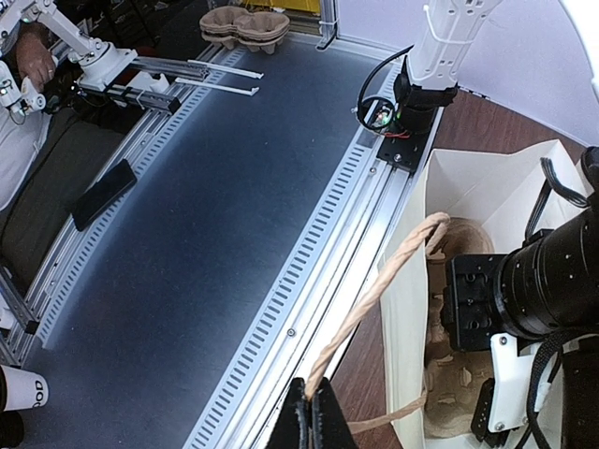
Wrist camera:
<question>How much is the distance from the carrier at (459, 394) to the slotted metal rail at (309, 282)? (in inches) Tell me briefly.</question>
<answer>approx 9.6 inches</answer>
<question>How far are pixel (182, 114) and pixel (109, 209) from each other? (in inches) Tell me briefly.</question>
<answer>approx 9.5 inches</answer>
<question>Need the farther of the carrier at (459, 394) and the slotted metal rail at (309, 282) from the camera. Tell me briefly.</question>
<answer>Farther: the slotted metal rail</answer>
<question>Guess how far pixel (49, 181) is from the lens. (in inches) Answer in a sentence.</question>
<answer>I'd say 23.2 inches.</answer>
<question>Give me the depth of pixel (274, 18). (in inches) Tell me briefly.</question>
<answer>Roughly 24.2 inches from the viewpoint.</answer>
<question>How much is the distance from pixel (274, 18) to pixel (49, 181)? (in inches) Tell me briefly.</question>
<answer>About 25.9 inches.</answer>
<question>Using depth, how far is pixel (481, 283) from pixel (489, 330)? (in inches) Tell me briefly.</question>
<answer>~1.3 inches</answer>
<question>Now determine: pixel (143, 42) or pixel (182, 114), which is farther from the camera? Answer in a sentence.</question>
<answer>Pixel (143, 42) is more distant.</answer>
